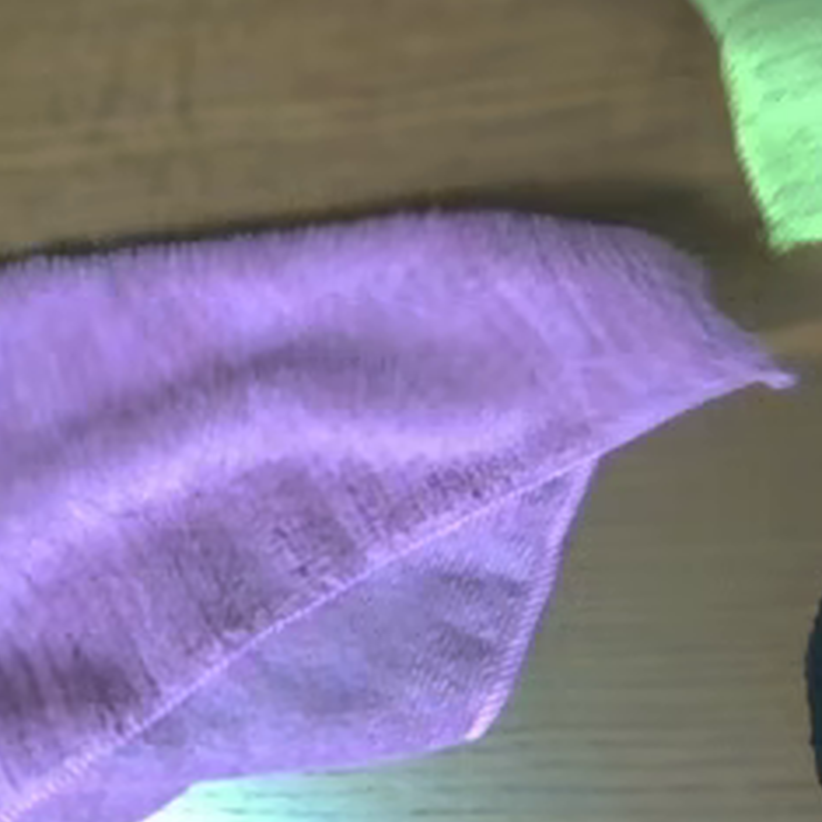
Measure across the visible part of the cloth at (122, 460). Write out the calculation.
Real size ~ 15.1 cm
Edges: (89, 257), (178, 792)
Size in pixels = sqrt((178 - 89)**2 + (792 - 257)**2) = 542 px
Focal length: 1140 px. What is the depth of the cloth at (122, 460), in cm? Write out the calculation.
Distance from the camera = focal length * real size / size in pixels = 1140 * 15.1 / 542 = 31.8 cm
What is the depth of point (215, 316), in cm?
32.2
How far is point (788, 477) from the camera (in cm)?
29.2
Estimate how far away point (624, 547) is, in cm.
29.8
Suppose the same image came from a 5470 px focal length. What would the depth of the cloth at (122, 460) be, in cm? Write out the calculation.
Distance from the camera = focal length * real size / size in pixels = 5470 * 15.1 / 542 = 152.4 cm
